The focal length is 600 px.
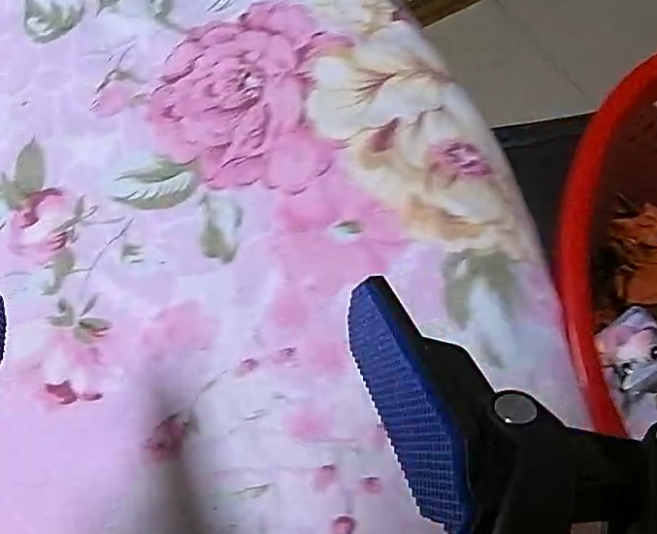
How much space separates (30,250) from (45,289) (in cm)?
1.8

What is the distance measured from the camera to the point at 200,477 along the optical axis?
6.24 inches

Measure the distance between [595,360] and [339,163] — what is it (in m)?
0.104

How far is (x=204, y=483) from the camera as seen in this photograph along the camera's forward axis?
158 mm

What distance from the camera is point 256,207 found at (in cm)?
18.8

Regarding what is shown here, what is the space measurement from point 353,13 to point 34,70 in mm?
140

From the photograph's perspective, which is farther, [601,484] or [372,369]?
[372,369]

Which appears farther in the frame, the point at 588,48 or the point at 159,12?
the point at 588,48

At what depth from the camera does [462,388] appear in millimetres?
93

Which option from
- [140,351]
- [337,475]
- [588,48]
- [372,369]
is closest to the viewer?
[372,369]

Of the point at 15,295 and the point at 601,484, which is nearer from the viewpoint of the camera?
the point at 601,484

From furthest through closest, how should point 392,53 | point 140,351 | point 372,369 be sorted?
point 392,53
point 140,351
point 372,369

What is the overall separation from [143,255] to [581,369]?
5.64 inches

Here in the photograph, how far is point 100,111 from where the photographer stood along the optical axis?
21.2 centimetres

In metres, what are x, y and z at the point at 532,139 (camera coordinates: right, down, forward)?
(0.148, -0.083, 0.404)

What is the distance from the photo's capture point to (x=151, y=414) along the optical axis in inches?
6.60

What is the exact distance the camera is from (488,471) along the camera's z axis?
8.1 centimetres

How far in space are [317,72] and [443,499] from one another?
0.161m

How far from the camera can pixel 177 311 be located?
179 mm

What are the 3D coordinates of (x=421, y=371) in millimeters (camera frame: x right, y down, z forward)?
(16, 17, 97)

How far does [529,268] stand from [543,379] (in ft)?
0.121

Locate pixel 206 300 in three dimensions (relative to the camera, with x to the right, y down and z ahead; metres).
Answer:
(-0.037, 0.010, 0.180)

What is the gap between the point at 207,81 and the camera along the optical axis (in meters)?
0.210
